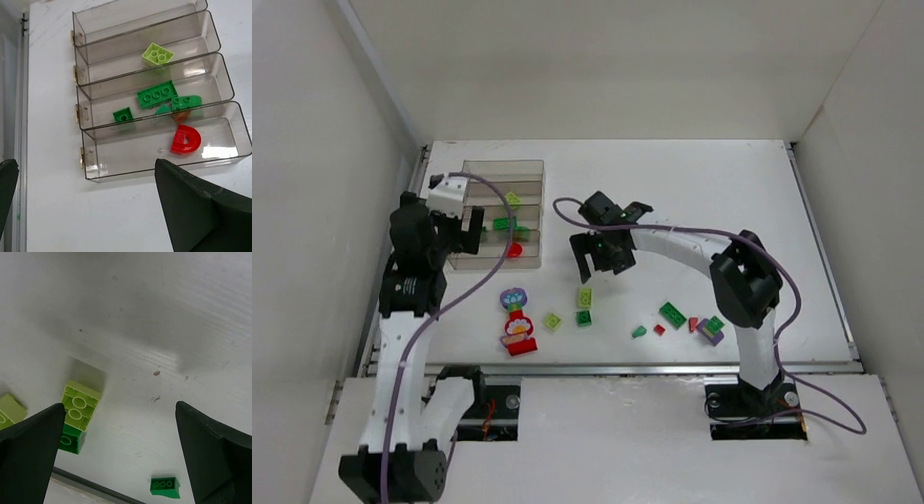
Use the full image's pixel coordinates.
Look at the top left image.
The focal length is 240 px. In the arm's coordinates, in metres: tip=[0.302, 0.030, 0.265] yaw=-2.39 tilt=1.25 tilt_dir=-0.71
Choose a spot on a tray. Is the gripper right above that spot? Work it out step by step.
Tray: pixel (131, 154)
Going straight down, the gripper lands at: (138, 199)
Offset right in the picture ≈ -0.008 m
Offset up in the picture ≈ 0.073 m
Picture right, in the arm's axes = (cos(yaw), sin(yaw)) = (cos(-2.39), sin(-2.39)) = (-0.731, -0.683)
Picture up, in the arm's axes = (-sin(yaw), cos(yaw)) = (0.683, -0.731)
Move = offset right * picture right + offset up * picture up = -0.008 * (-0.731, -0.683) + 0.073 * (0.683, -0.731) = (0.056, -0.048) m
New position = tip + move = (0.302, 0.030) + (0.056, -0.048) = (0.358, -0.018) m
Length of the move = sqrt(0.056^2 + (-0.048)^2) = 0.074 m
Lined up (within 0.02 m)? 0.074 >= 0.02, so no
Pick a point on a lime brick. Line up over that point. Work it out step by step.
Lime brick: pixel (157, 54)
Going straight down, the gripper lands at: (138, 199)
Offset right in the picture ≈ 0.054 m
Offset up in the picture ≈ 0.241 m
Picture right, in the arm's axes = (cos(yaw), sin(yaw)) = (cos(-2.39), sin(-2.39)) = (-0.731, -0.683)
Picture up, in the arm's axes = (-sin(yaw), cos(yaw)) = (0.683, -0.731)
Move = offset right * picture right + offset up * picture up = 0.054 * (-0.731, -0.683) + 0.241 * (0.683, -0.731) = (0.125, -0.213) m
New position = tip + move = (0.302, 0.030) + (0.125, -0.213) = (0.427, -0.183) m
Length of the move = sqrt(0.125^2 + (-0.213)^2) = 0.247 m
Already lined up (within 0.02 m)? 0.247 >= 0.02, so no
